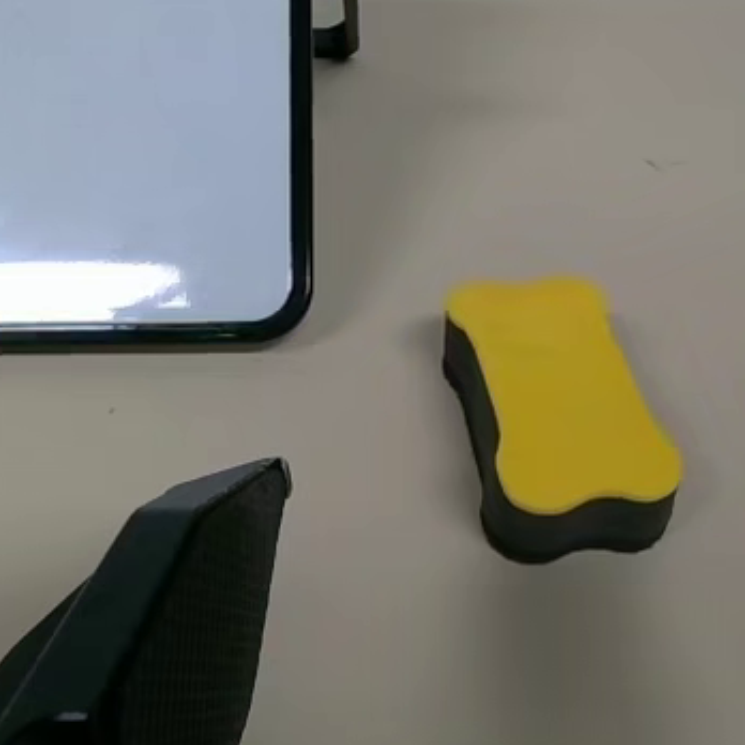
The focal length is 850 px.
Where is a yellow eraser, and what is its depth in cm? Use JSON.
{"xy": [579, 467], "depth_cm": 16.3}
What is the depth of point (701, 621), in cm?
16.3
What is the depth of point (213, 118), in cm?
20.3
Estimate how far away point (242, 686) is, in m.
0.086
